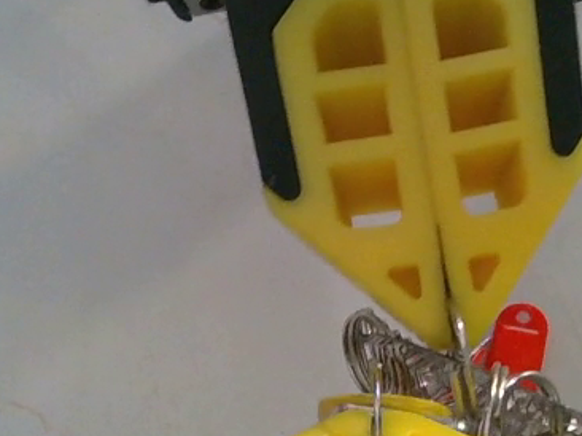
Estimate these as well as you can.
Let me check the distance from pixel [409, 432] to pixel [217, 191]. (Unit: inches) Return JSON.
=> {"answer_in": 11}
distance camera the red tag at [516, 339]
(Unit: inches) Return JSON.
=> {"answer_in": 10}
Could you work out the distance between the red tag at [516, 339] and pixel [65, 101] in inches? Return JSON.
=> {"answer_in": 13}
